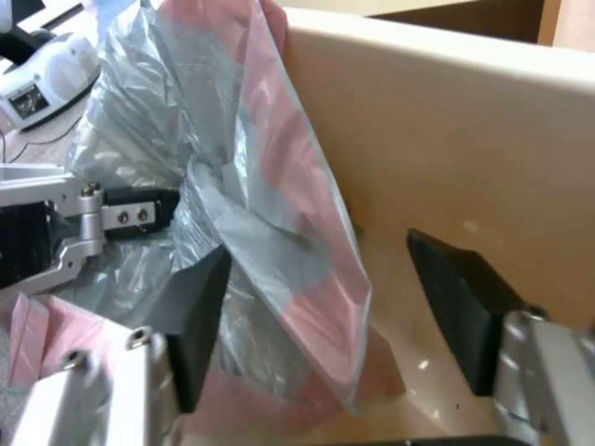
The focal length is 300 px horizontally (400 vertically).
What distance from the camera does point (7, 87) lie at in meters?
1.470

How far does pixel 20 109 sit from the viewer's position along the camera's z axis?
1513 mm

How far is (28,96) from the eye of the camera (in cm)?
150.1

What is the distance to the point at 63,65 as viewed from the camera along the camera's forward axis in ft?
5.109

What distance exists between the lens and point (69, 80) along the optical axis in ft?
5.167

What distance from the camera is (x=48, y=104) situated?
1.539 meters

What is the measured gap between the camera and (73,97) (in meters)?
1.588

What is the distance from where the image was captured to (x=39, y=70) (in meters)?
1.495

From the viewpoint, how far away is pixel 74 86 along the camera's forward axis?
1588 millimetres
